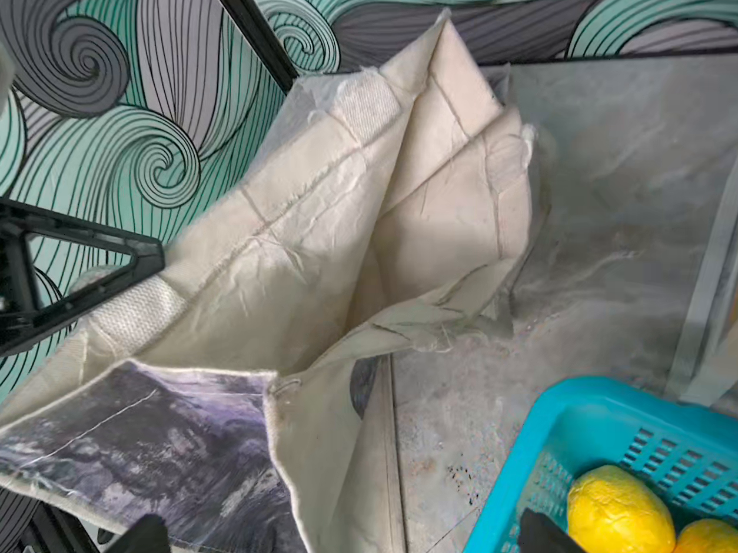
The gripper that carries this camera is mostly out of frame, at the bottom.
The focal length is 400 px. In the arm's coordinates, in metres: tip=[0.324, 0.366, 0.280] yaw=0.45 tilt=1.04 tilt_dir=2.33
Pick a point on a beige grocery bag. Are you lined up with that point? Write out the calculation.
Beige grocery bag: at (309, 236)
Going straight down, the gripper lands at: (468, 535)
Offset right in the image ≈ -0.054 m
Offset up in the image ≈ 0.154 m
Image right, in the arm's axes = (cos(yaw), sin(yaw)) = (cos(0.45), sin(0.45)) = (0.900, 0.435)
Image up, in the arm's axes = (-sin(yaw), cos(yaw)) = (-0.435, 0.900)
Move = offset right × image right + offset up × image up = -0.054 × (0.900, 0.435) + 0.154 × (-0.435, 0.900) = (-0.116, 0.115) m
New position = tip + move = (0.324, 0.366) + (-0.116, 0.115) = (0.208, 0.481) m
Length of the move = √((-0.116)² + 0.115²) = 0.163 m
Lined up (within 0.02 m)? 0.163 ≥ 0.02, so no
